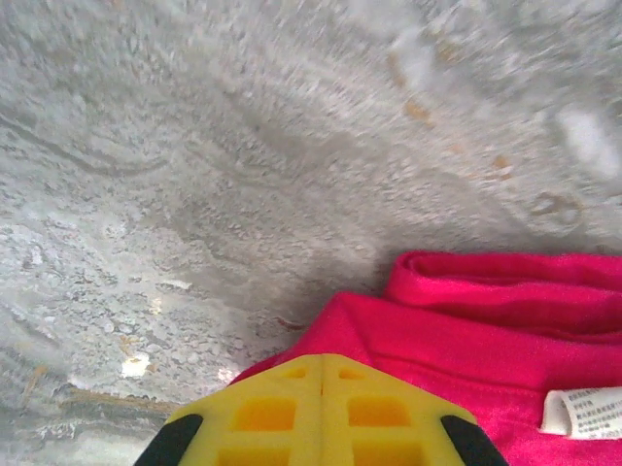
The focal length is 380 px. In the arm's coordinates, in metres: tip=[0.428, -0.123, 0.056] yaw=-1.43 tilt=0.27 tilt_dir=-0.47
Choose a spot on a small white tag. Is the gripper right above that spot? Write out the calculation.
Small white tag: pixel (584, 414)
Spot straight below the gripper: (310, 336)
Error right in the picture: about 0.080 m
Error up in the picture: about -0.022 m
Picture right, in the arm's axes = (cos(yaw), sin(yaw)) = (cos(-1.43), sin(-1.43)) = (0.140, -0.990)
Picture up, in the arm's axes = (-sin(yaw), cos(yaw)) = (0.990, 0.140)
Move = error right * picture right + error up * picture up = 0.080 * (0.140, -0.990) + (-0.022) * (0.990, 0.140) = (-0.011, -0.082) m
Goal = tip + move = (0.428, -0.123) + (-0.011, -0.082) = (0.417, -0.205) m
Length of the move = sqrt((-0.011)^2 + (-0.082)^2) = 0.083 m
Lined up (within 0.02 m)? 0.083 >= 0.02, so no
